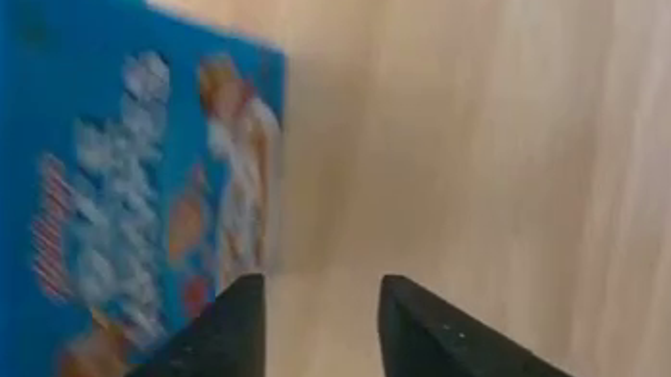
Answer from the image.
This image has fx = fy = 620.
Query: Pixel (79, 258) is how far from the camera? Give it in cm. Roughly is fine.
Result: It's about 10 centimetres away.
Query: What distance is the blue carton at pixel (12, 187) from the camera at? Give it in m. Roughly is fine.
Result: Looks like 0.08 metres.
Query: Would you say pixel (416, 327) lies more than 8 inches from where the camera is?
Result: No
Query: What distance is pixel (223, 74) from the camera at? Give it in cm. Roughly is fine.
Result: Its depth is about 15 centimetres.
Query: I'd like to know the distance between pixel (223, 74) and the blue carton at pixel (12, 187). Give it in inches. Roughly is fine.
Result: 3 inches or so.
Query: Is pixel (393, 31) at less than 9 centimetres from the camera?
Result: No
